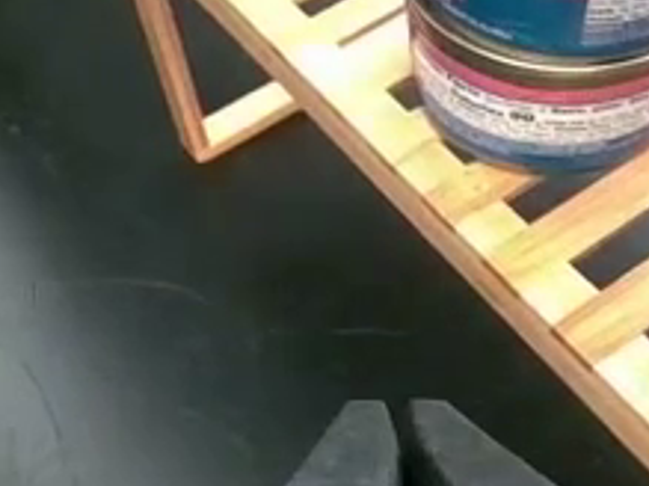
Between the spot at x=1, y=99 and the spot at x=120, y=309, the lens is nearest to the spot at x=120, y=309.
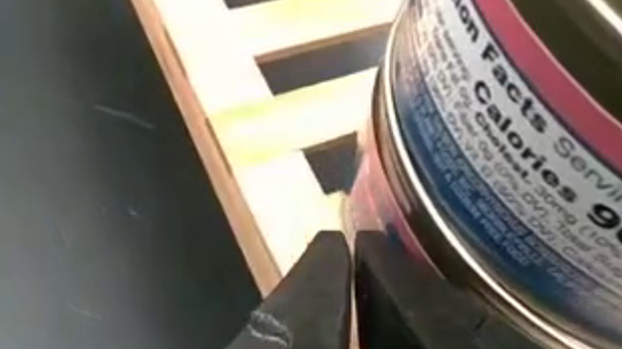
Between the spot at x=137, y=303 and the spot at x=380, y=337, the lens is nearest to the spot at x=380, y=337.
